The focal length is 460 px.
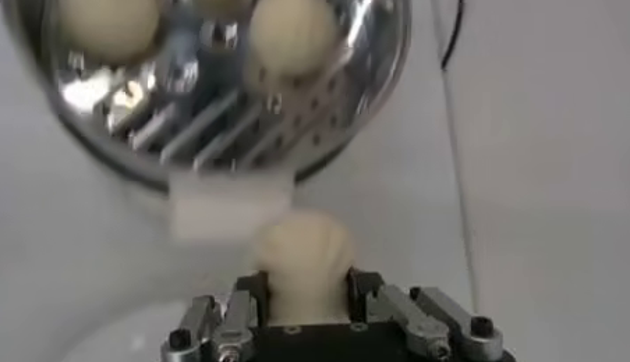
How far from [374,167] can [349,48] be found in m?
0.215

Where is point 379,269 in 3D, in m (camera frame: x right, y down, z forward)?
(0.076, 0.104, 0.550)

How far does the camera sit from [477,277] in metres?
0.577

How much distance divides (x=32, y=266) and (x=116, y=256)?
0.258 feet

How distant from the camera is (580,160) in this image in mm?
680

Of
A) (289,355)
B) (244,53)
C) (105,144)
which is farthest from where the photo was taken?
(244,53)

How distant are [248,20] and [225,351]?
1.087 feet

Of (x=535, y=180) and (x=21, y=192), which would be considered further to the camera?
(x=535, y=180)

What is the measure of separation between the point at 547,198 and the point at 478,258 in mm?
148

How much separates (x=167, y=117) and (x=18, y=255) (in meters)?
0.223

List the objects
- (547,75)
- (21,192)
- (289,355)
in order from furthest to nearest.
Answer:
(547,75), (21,192), (289,355)

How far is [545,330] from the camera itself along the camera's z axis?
0.593m

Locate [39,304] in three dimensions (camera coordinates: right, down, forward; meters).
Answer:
(-0.268, 0.120, 0.428)

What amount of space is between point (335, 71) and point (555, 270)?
0.423m

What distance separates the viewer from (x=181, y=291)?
473 millimetres

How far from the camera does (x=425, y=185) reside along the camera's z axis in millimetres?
600

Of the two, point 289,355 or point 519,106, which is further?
point 519,106

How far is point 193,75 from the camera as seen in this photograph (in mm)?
385

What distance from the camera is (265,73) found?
15.79 inches

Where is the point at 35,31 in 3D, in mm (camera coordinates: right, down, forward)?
(-206, -111, 323)

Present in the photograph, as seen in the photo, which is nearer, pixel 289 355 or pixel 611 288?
pixel 289 355

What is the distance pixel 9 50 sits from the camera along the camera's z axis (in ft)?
1.587

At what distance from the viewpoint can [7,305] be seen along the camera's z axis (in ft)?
1.374
